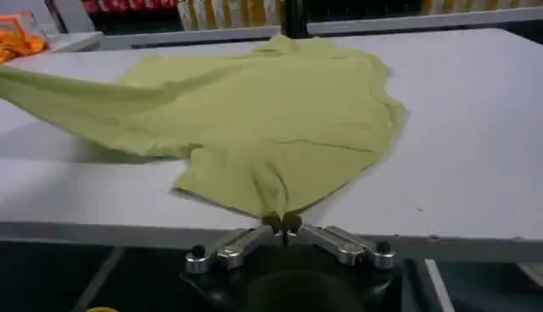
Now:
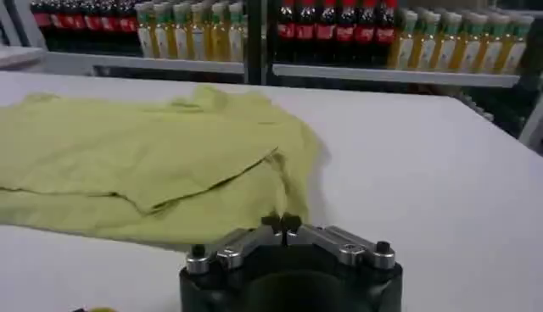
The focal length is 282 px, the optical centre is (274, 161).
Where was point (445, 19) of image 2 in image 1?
out of view
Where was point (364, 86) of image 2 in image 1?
hidden
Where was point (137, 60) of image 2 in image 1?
[179, 34]
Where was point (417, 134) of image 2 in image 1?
[469, 59]
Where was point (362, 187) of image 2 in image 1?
[432, 98]
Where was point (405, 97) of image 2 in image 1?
[450, 33]
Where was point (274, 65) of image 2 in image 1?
[309, 24]
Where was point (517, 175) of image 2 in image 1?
out of view
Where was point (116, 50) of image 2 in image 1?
[158, 27]
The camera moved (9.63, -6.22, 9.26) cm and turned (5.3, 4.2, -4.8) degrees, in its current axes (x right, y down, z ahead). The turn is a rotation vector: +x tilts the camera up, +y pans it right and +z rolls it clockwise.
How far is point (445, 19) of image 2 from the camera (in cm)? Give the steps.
Same point in image 1: out of view, so can't triangulate
Estimated depth: about 96.3 cm
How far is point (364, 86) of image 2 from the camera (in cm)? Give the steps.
Same point in image 1: hidden, so can't triangulate
Estimated depth: about 125.9 cm
